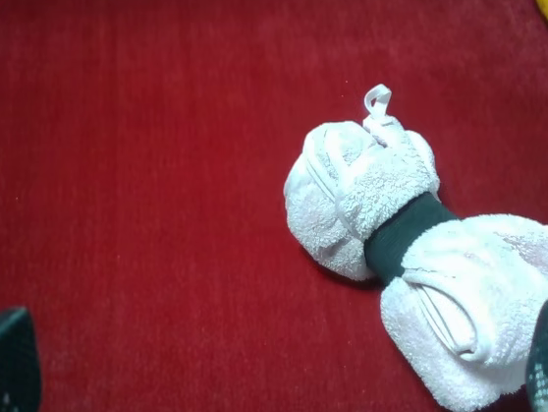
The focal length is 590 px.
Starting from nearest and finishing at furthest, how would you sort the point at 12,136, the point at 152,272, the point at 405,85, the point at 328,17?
the point at 152,272, the point at 12,136, the point at 405,85, the point at 328,17

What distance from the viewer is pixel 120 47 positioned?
0.50m

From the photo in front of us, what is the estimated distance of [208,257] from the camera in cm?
39.9

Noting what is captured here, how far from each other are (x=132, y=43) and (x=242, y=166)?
0.16 meters

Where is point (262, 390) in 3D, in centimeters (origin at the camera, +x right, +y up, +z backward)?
(-0.7, -10.9, -35.4)

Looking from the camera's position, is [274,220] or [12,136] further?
[12,136]

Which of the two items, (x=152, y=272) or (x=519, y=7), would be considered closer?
(x=152, y=272)

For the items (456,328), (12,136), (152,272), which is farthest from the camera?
(12,136)

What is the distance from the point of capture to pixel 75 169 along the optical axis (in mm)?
435

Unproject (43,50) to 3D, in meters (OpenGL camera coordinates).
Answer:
(-0.192, 0.129, -0.497)

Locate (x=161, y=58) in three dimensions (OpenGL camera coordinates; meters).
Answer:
(-0.094, 0.123, -0.494)

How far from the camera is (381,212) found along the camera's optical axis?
336mm

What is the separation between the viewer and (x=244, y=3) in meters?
0.53

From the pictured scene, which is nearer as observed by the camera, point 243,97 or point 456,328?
point 456,328

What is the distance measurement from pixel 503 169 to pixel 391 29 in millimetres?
160

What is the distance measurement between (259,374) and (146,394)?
0.07 meters

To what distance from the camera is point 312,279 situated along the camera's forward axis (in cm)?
39.1

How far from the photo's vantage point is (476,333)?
4.57 inches

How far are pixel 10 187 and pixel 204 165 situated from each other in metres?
0.14

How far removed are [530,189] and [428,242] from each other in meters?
0.15

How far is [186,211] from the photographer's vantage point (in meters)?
0.42

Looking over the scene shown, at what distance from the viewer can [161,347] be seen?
36.7 centimetres
